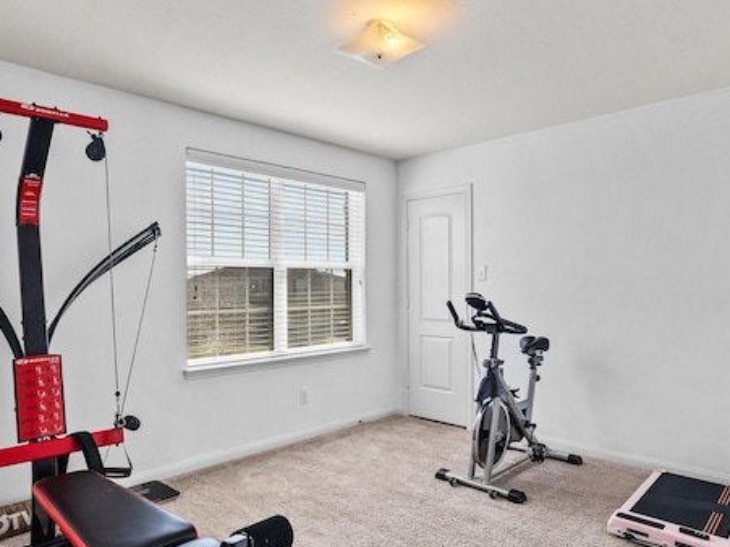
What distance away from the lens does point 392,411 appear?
494cm

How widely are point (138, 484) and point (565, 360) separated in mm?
3064

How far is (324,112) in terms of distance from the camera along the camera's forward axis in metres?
3.60

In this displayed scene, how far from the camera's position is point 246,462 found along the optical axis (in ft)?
11.6

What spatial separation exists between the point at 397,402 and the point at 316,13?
359cm

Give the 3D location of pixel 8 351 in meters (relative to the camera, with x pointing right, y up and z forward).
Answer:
(-1.85, -0.41, 2.53)

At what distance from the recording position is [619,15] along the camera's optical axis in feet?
8.14

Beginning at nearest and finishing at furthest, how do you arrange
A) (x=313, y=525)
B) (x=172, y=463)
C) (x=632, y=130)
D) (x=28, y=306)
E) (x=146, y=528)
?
1. (x=146, y=528)
2. (x=28, y=306)
3. (x=313, y=525)
4. (x=172, y=463)
5. (x=632, y=130)

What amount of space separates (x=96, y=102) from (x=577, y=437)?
3.92 meters

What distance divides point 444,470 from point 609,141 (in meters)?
2.50

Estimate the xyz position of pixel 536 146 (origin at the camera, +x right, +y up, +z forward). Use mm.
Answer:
(1278, 956, 4223)

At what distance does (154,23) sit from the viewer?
2300 mm

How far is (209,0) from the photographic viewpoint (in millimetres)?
2147

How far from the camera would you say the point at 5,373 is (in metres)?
2.53

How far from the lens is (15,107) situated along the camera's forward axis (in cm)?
204

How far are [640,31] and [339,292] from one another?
2.77 metres

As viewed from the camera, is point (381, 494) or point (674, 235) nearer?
point (381, 494)

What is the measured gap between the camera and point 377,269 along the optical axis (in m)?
4.86

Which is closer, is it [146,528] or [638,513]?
[146,528]

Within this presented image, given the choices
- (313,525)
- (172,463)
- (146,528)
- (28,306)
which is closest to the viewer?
(146,528)

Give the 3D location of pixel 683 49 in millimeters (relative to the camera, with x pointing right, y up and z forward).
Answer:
(1568, 1111, 2880)

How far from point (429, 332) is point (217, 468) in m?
2.24

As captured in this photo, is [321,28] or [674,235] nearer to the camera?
[321,28]
